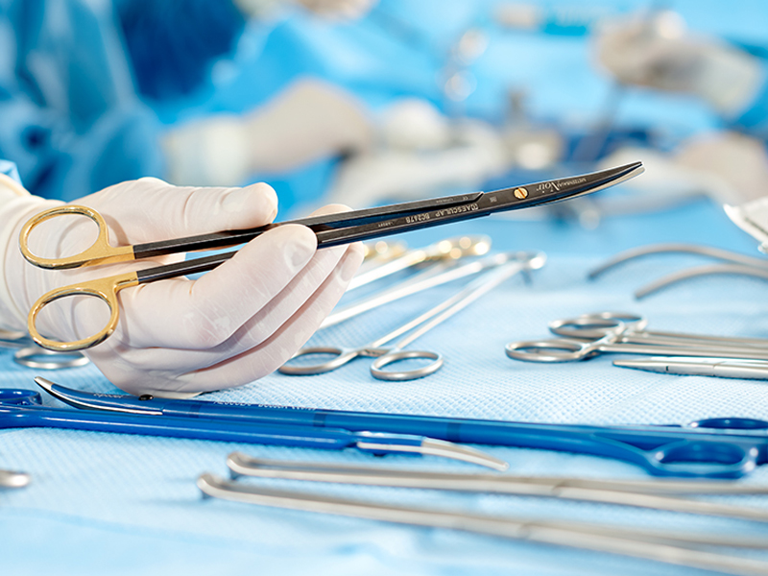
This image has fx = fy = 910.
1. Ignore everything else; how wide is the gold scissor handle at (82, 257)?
Roughly 2.1 cm
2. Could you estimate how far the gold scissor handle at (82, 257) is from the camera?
Roughly 31.8 cm
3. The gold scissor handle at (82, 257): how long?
Roughly 4.0 cm
